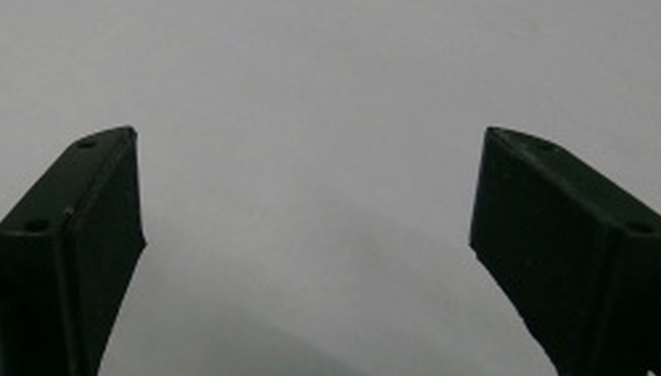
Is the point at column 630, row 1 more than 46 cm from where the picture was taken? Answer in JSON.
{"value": false}
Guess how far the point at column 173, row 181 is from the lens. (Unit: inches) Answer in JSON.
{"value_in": 5.6}
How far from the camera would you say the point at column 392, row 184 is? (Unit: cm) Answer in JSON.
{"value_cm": 16.1}
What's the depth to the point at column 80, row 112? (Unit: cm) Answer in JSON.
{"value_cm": 15.1}
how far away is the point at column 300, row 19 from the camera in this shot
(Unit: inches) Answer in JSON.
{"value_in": 7.9}
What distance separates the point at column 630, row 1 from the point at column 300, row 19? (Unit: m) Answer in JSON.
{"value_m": 0.157}
